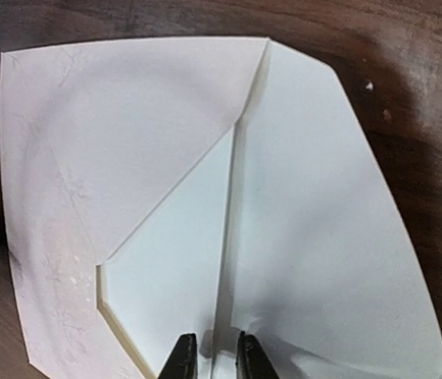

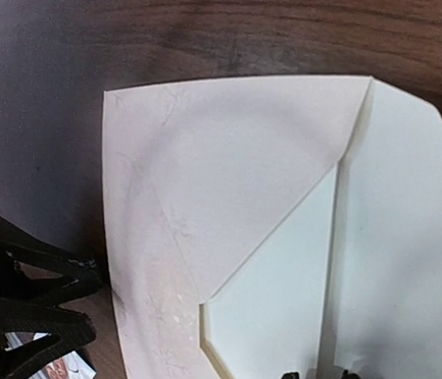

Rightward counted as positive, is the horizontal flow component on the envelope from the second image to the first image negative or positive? negative
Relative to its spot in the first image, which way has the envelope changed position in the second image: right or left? right
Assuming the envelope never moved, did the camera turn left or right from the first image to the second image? left
